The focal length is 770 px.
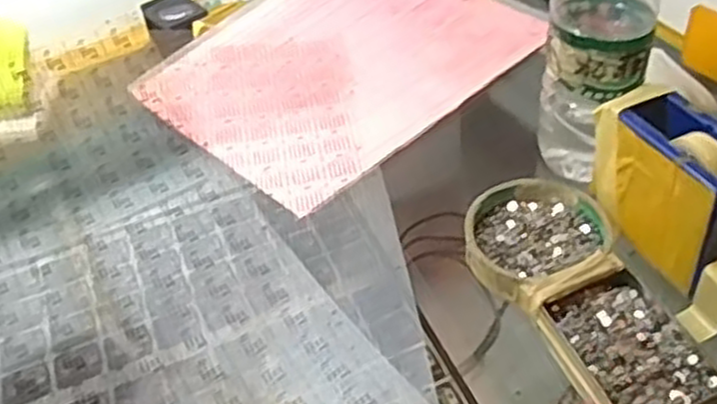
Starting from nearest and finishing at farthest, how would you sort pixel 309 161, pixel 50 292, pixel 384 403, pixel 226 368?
pixel 384 403, pixel 226 368, pixel 50 292, pixel 309 161

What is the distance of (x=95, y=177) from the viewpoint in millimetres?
549

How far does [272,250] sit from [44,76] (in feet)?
0.803

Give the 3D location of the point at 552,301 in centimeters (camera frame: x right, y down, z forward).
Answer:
(10.6, 5.4, 42.0)

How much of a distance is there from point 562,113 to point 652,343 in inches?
6.05

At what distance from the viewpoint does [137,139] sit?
0.569m

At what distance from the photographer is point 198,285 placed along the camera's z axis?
18.62 inches

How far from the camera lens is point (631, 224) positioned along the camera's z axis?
0.451m

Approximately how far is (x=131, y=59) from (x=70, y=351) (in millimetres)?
248

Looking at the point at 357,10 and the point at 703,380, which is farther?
the point at 357,10

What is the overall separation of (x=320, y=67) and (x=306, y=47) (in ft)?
0.084

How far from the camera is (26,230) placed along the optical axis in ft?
1.709

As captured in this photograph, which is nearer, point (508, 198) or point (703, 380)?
point (703, 380)

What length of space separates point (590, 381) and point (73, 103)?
16.35 inches

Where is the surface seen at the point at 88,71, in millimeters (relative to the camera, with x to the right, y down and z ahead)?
(-207, -101, 593)

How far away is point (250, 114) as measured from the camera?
1.923 ft

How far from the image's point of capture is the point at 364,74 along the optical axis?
0.617 m

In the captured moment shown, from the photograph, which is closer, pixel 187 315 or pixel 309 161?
pixel 187 315

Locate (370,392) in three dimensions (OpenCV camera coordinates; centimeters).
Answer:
(0.6, 8.7, 36.4)

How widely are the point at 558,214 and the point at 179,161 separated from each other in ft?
0.884

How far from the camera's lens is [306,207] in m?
0.513

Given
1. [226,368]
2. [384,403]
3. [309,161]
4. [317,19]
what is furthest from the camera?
[317,19]

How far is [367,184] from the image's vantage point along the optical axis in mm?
521
